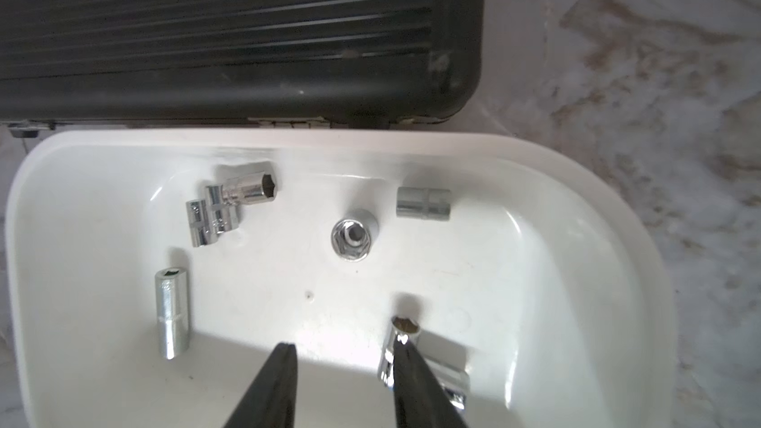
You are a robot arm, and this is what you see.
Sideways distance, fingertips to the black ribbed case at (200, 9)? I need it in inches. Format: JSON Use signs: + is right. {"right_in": -2.1}
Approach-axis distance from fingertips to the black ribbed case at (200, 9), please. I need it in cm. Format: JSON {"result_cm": 5.8}
